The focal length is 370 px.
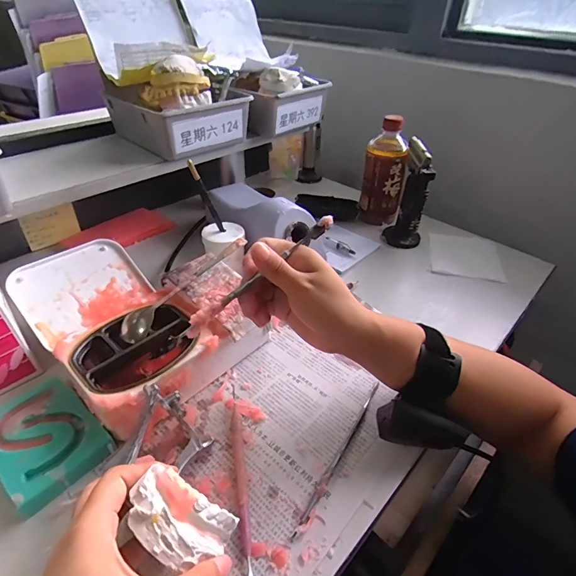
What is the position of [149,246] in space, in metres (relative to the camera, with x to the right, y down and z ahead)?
(-0.223, -0.067, 0.601)

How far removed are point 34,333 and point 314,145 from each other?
2.120 ft

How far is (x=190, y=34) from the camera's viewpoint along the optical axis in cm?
60.3

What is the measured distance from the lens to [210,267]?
42.4 cm

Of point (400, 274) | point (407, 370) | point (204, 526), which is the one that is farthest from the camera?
point (400, 274)

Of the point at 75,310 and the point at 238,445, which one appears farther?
the point at 75,310

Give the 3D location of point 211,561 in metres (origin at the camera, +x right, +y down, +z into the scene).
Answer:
(-0.044, 0.157, 0.213)

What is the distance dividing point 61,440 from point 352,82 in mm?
1072

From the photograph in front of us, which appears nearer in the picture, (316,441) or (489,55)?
(316,441)

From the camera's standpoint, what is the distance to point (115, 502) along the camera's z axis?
220 millimetres

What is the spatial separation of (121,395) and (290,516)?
0.168m

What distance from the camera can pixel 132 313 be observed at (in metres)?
0.393

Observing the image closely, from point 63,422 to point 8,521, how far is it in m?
0.076

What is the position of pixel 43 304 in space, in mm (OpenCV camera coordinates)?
(-261, 17, 396)

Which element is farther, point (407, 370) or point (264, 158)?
point (264, 158)

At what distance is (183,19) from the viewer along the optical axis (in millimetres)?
599

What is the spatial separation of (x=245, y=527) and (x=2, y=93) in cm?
97.1

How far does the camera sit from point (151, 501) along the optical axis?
0.731ft

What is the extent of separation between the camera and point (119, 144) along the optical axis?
549mm

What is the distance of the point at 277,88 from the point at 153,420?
0.492 meters

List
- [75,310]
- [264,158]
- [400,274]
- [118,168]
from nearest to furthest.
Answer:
[75,310]
[118,168]
[400,274]
[264,158]

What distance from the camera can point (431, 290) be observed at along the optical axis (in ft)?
1.870

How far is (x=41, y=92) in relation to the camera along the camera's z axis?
0.696 metres
